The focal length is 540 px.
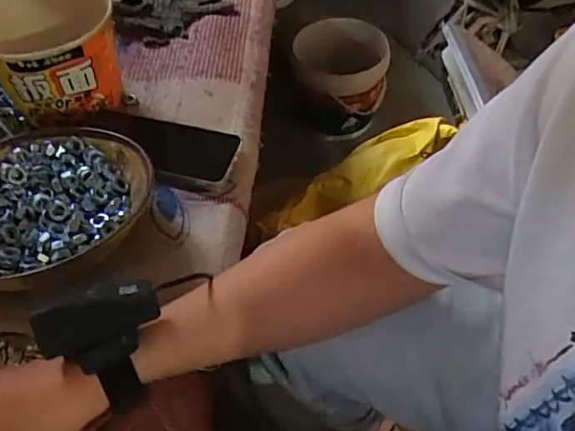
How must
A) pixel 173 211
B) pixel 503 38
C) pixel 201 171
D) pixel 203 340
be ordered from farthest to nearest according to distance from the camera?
1. pixel 503 38
2. pixel 201 171
3. pixel 173 211
4. pixel 203 340

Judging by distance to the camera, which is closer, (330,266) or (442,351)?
(330,266)

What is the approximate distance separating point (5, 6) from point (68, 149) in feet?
0.648

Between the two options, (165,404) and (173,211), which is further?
(173,211)

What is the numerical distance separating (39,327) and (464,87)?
2.131ft

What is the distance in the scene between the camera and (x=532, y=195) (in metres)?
0.259

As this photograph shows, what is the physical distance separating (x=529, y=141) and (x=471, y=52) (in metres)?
0.562

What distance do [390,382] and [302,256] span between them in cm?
14.8

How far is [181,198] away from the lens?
1.649ft

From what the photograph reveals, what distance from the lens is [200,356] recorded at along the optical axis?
353mm

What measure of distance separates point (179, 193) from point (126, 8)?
12.67 inches

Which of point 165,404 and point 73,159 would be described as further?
point 73,159

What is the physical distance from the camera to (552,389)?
0.915 ft

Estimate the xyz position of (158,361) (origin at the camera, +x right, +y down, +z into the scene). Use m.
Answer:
(-0.083, 0.094, 0.341)

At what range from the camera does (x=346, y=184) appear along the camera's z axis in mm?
836

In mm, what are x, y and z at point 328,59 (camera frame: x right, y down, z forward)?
(91, -355, 1263)

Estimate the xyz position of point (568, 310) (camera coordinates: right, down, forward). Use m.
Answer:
(0.128, 0.044, 0.255)

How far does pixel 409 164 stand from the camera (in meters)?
0.805

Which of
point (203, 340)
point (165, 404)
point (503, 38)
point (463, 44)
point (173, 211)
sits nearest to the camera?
point (203, 340)

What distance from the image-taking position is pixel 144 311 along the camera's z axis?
1.017 ft

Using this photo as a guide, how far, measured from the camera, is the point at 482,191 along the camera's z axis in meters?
0.287

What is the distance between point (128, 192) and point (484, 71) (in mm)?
537

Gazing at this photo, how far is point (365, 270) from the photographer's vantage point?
35.9 centimetres
